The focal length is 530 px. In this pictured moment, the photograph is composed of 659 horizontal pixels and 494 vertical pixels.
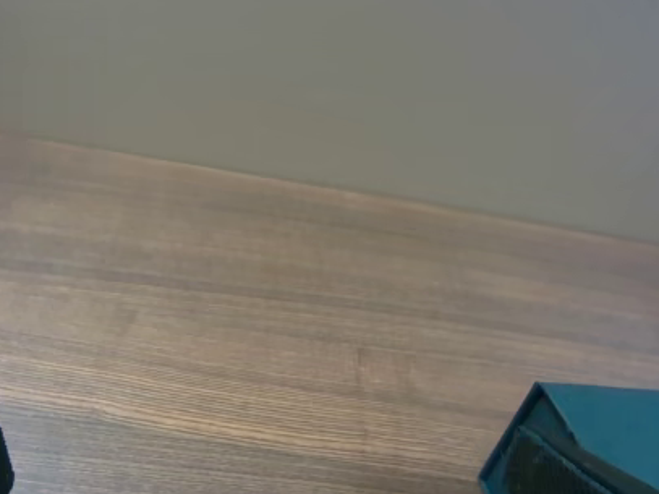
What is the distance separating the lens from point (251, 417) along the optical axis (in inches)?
12.28

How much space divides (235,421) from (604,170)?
536mm

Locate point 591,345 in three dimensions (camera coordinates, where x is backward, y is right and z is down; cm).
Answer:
(-46.9, 21.9, 8.4)

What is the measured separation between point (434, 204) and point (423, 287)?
0.193 meters

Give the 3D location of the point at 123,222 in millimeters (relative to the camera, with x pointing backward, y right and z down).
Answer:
(-467, -190, -23)

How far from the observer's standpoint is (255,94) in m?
0.574

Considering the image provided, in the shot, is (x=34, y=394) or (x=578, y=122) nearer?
(x=34, y=394)

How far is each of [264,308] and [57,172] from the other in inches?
11.31

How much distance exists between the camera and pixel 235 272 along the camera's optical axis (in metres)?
0.438

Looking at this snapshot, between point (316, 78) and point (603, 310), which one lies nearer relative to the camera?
point (603, 310)

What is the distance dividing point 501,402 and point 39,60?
556 millimetres

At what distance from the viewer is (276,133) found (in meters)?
0.599

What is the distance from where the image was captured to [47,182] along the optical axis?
0.498m

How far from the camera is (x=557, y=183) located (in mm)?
652

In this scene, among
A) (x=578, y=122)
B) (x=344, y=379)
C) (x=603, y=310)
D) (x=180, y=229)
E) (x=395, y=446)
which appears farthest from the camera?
(x=578, y=122)

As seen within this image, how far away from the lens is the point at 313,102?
1.915 ft

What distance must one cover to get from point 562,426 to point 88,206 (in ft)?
1.375

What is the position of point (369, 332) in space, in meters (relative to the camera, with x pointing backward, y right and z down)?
(-0.412, 0.030, 0.066)

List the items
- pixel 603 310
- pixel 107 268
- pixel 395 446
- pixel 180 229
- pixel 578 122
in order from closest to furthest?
pixel 395 446
pixel 107 268
pixel 180 229
pixel 603 310
pixel 578 122

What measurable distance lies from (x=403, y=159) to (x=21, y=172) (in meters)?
0.417

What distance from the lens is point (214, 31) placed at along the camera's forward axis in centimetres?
53.7

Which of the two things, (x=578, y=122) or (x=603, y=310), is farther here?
(x=578, y=122)

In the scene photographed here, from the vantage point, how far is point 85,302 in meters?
0.361
